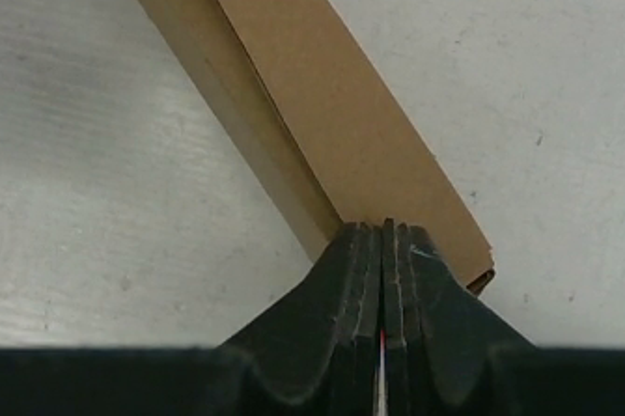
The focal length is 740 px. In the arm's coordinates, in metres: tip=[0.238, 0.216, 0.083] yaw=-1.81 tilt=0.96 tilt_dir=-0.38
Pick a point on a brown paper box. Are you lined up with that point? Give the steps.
Brown paper box: pixel (262, 41)
Where the gripper would land if it went straight down: (369, 211)
Gap right in the image ≈ -0.023 m
Gap up in the image ≈ 0.034 m
Image right, in the arm's axes = (cos(yaw), sin(yaw)) = (cos(-1.81), sin(-1.81)) = (-0.237, -0.972)
Image up, in the arm's axes = (-sin(yaw), cos(yaw)) = (0.972, -0.237)
Move = gap right · image right + gap up · image up = -0.023 · (-0.237, -0.972) + 0.034 · (0.972, -0.237) = (0.038, 0.014) m
Target = tip + move = (0.238, 0.216) + (0.038, 0.014) = (0.276, 0.230) m
Length of the move = √(0.038² + 0.014²) = 0.040 m
Lined up (within 0.02 m)? 0.040 ≥ 0.02, so no
